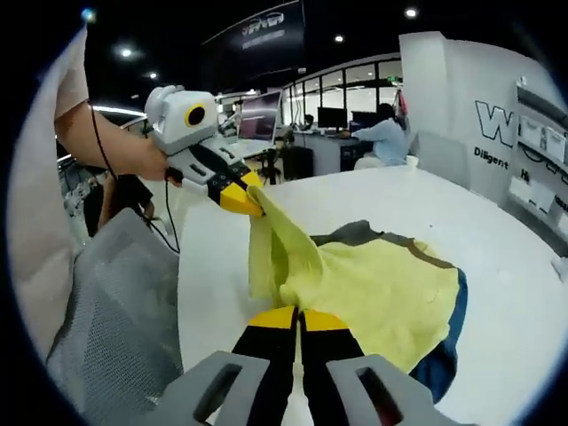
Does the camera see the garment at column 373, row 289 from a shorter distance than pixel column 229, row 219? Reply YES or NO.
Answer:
YES
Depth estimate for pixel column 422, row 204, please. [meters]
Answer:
The depth is 0.514 m.
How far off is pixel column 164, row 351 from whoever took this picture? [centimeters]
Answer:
Estimated at 17.4 cm.
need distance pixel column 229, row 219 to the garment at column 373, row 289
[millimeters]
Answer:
I'd say 389 mm.
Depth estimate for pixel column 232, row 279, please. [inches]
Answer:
About 12.1 in.
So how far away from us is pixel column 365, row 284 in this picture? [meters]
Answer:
That's 0.267 m.
